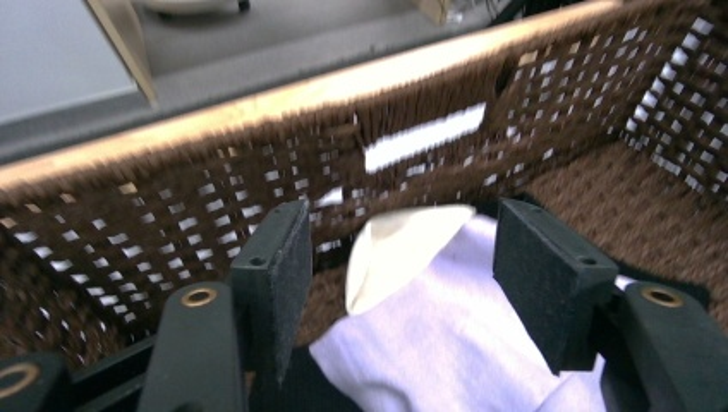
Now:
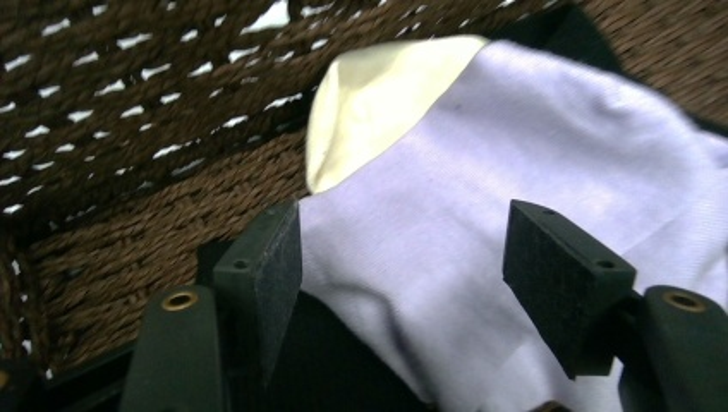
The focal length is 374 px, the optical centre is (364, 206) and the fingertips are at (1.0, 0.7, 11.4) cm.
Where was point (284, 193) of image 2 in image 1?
[326, 313]
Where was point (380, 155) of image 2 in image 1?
[400, 288]
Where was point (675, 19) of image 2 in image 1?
[610, 195]
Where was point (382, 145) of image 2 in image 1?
[401, 281]
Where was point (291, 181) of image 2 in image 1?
[331, 305]
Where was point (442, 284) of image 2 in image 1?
[447, 385]
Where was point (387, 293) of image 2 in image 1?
[405, 390]
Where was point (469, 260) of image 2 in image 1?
[466, 368]
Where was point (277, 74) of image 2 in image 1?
[330, 231]
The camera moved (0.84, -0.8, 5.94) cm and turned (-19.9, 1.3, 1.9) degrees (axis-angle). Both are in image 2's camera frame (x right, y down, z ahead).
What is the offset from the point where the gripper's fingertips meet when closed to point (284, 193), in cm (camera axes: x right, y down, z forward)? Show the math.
Same point in image 1: (326, 313)
Lens distortion: small
With the camera's turn undone = (326, 313) rotated by (19.9, -1.3, -1.9) degrees = (320, 182)
Shift in x = 320 − 284 = 36 px
Pixels from centre = 320 − 364 = -44 px
Depth = (focal length × move right − pixels from centre × move ahead) ÷ shift = (374 × 0.84 − (-44) × 5.94) ÷ 36 = (314.16 − (-261.36)) ÷ 36 = 575.52 ÷ 36 = 16.0 cm
Right of the camera = (x − centre x) × depth ÷ focal length = (284 − 364) × 16.0 ÷ 374 = -3.4 cm
Down from the camera = (y − centre y) × depth ÷ focal length = (193 − 206) × 16.0 ÷ 374 = -0.6 cm
From the fingertips = (right, down, depth) − fingertips = (-3.4, -0.6, 16.0) − (1.0, 0.7, 11.4) = (-4.4, -1.3, 4.6) cm
Would closing now pinch that exact spot? no
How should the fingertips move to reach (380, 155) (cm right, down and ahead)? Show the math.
Same point in image 1: (400, 288)
Lens distortion: small
With the camera's turn undone = (400, 288) rotated by (19.9, -1.3, -1.9) degrees = (391, 155)
Shift in x = 391 − 380 = 11 px
Pixels from centre = 391 − 364 = 27 px
Depth = (focal length × move right − pixels from centre × move ahead) ÷ shift = (374 × 0.84 − 27 × 5.94) ÷ 11 = (314.16 − 160.38) ÷ 11 = 153.78 ÷ 11 = 14.0 cm
Right of the camera = (x − centre x) × depth ÷ focal length = (380 − 364) × 14.0 ÷ 374 = 0.6 cm
Down from the camera = (y − centre y) × depth ÷ focal length = (155 − 206) × 14.0 ÷ 374 = -1.9 cm
From the fingertips = (right, down, depth) − fingertips = (0.6, -1.9, 14.0) − (1.0, 0.7, 11.4) = (-0.4, -2.6, 2.6) cm
Would closing now pinch that exact spot? no
